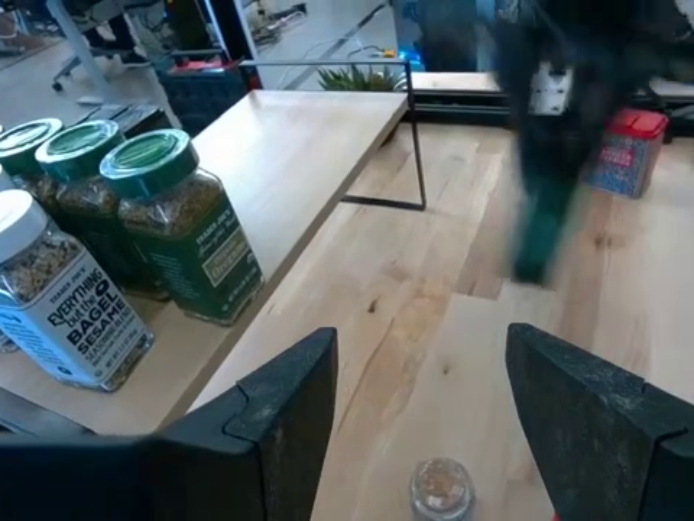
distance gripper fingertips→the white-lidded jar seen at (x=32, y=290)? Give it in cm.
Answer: approximately 19.0cm
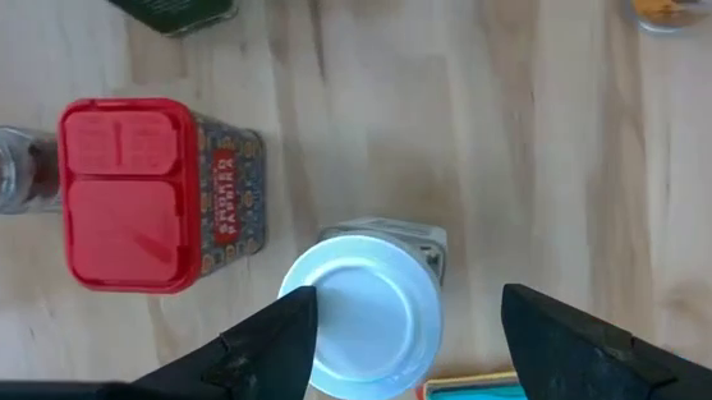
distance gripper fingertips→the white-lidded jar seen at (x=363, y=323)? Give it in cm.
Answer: approximately 1.2cm
